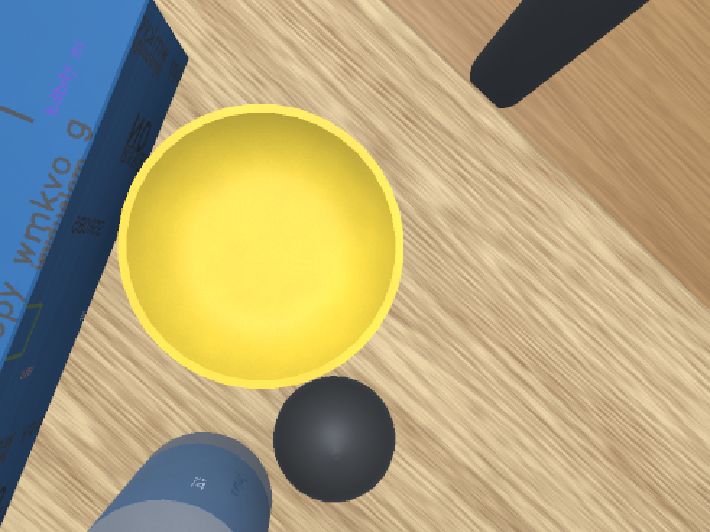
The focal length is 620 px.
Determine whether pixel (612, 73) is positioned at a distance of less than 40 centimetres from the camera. No.
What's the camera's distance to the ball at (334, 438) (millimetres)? 196 millimetres.
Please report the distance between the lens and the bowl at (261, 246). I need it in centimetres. 23.1 centimetres.
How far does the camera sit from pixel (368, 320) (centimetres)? 22.1 centimetres.
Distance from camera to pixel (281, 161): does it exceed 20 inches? No.
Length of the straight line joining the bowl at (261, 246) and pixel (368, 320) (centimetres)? 4.9 centimetres.
